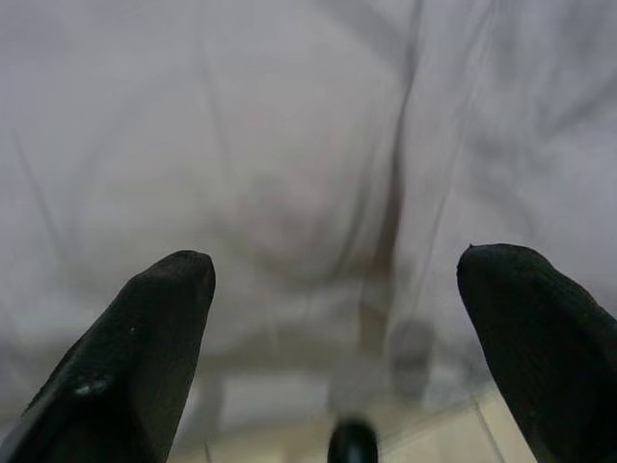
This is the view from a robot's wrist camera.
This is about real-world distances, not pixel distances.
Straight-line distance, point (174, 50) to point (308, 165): two inches.
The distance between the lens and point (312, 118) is five inches.
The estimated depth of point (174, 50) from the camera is five inches.
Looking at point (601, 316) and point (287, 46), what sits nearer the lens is point (601, 316).
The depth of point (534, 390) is three inches.
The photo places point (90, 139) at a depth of five inches.
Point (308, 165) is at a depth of five inches.
